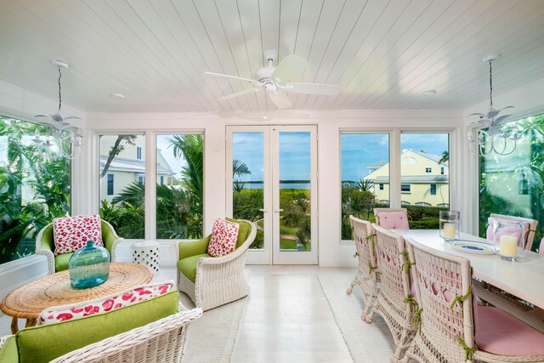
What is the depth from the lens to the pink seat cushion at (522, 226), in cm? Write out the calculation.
Opposite edges: (486, 227), (529, 229)
Real size across the line of sight: about 37.7 cm
Apparent size = sqrt((529 - 486)^2 + (229 - 227)^2) = 43 px
Focal length: about 230 px
Depth = focal length * real size / apparent size = 230 * 37.7 / 43 = 201.7 cm
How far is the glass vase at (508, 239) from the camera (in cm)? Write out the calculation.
Opposite edges: (508, 219), (508, 260)
Real size across the line of sight: about 33.1 cm
Apparent size = 260 - 219 = 41 px
Depth = focal length * real size / apparent size = 230 * 33.1 / 41 = 185.7 cm
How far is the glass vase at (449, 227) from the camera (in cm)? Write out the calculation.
Opposite edges: (449, 210), (449, 240)
Real size across the line of sight: about 30.6 cm
Apparent size = 240 - 210 = 30 px
Depth = focal length * real size / apparent size = 230 * 30.6 / 30 = 234.6 cm
